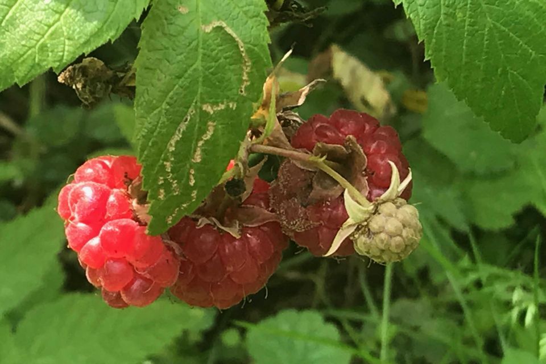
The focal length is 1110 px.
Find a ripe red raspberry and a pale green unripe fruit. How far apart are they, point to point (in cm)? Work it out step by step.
Ripe red raspberry: pixel (114, 234), depth ≈ 15.2 cm
Pale green unripe fruit: pixel (389, 232), depth ≈ 14.7 cm
Difference in the image plane ≈ 3.7 cm
Depth difference = 15.2 - 14.7 = 0.5 cm
Straight-line distance = sqrt(difference in the image plane^2 + depth difference^2) = sqrt(3.7^2 + 0.5^2) = 3.7 cm
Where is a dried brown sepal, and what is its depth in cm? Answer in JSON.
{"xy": [98, 81], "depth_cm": 15.9}
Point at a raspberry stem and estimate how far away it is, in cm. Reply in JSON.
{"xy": [314, 162], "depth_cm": 15.3}
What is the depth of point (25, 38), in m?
0.146
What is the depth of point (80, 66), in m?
0.160
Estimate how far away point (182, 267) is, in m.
0.160
